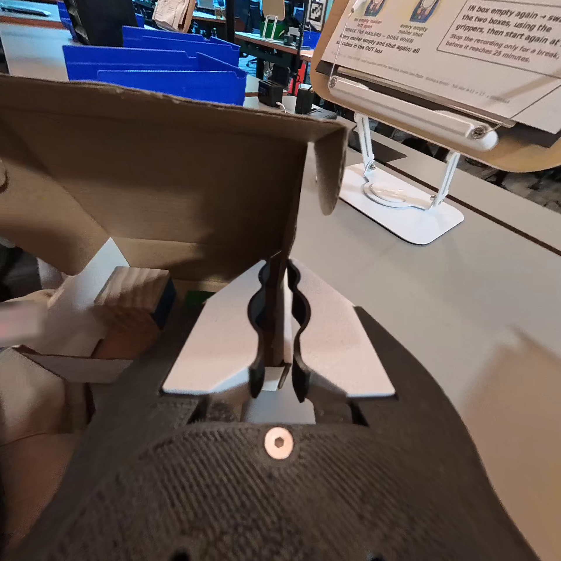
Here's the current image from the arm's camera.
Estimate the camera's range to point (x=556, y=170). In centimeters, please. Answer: 252.1 centimeters
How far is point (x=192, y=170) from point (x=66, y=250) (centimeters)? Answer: 10.5 centimeters
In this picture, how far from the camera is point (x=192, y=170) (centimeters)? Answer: 13.1 centimeters
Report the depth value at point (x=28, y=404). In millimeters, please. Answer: 221 millimeters
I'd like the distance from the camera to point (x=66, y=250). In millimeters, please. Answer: 156 millimeters
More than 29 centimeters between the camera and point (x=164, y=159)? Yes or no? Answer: no
